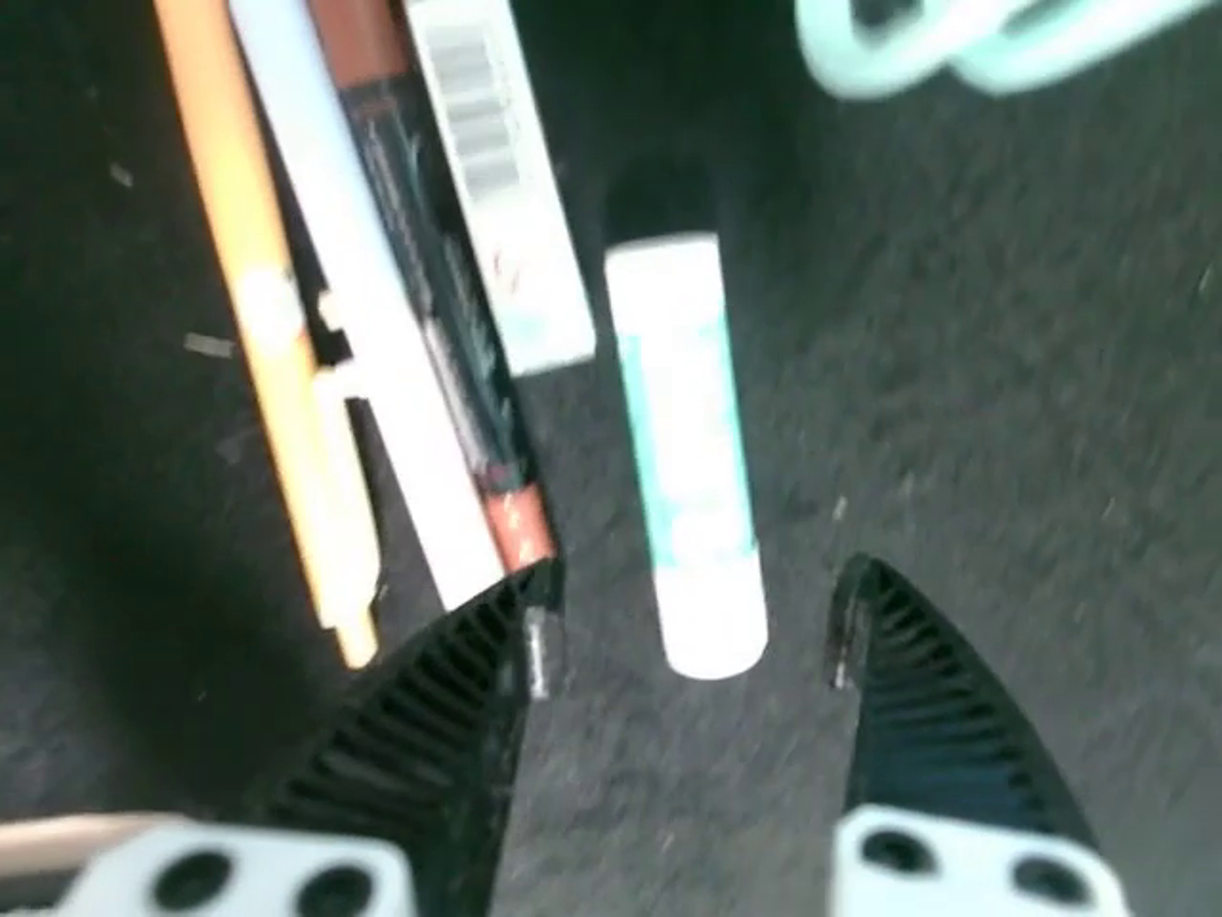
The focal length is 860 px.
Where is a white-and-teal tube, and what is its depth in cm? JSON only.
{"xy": [688, 440], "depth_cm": 16.5}
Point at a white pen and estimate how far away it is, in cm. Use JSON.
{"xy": [363, 325], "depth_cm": 16.0}
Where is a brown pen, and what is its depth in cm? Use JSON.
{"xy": [411, 249], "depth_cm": 15.7}
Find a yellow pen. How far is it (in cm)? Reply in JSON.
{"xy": [270, 325], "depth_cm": 15.9}
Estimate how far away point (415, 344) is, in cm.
16.1
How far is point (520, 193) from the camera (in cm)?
15.7
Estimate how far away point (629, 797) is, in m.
0.20
